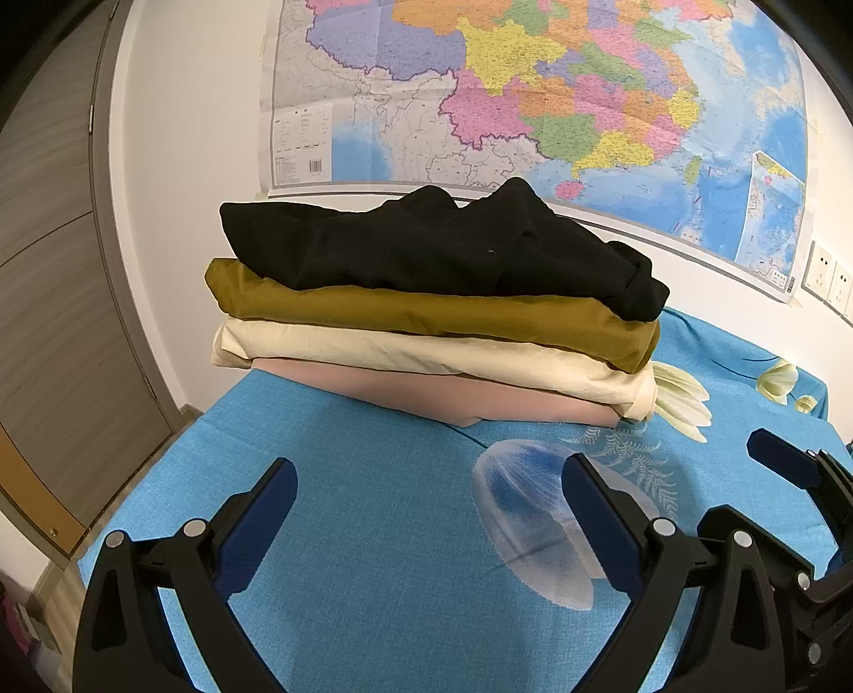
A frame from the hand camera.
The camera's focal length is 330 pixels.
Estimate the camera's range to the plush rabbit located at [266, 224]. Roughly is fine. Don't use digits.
can't see any plush rabbit

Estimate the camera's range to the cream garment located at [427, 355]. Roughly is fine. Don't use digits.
twenty-four centimetres

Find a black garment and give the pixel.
[438, 251]

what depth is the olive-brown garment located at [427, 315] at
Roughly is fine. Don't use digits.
twenty-three centimetres

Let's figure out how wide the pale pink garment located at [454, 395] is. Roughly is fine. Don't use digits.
four centimetres

